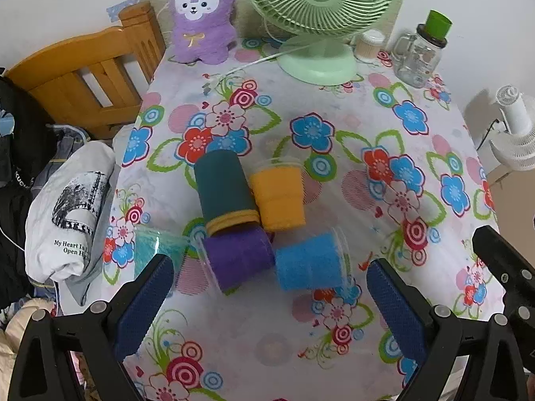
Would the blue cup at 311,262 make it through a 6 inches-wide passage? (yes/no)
yes

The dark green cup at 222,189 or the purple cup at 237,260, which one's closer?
the purple cup

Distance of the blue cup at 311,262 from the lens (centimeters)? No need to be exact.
~25 centimeters

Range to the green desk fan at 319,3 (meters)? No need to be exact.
~0.25 meters

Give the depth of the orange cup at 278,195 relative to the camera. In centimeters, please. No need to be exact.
~29 centimeters

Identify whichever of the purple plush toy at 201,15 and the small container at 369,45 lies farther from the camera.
the small container

